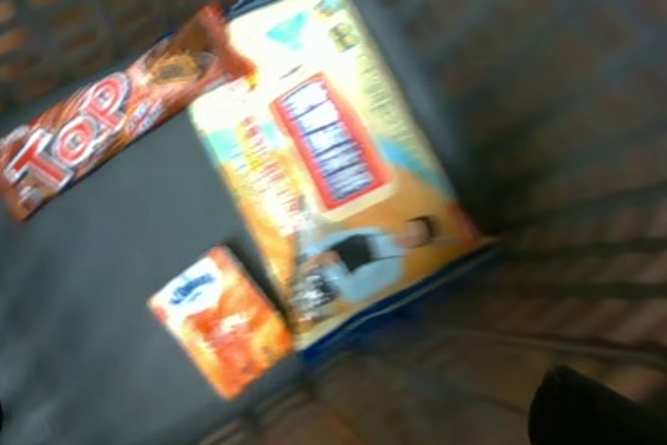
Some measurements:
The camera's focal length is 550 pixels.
Prompt: How much farther forward along the tool axis is the red foil wrapper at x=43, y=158 than the fingertips?
Response: 25.2 cm along the approach axis.

Prompt: Figure out whether the red foil wrapper lies left or right of the hand.
Response: I'd say left.

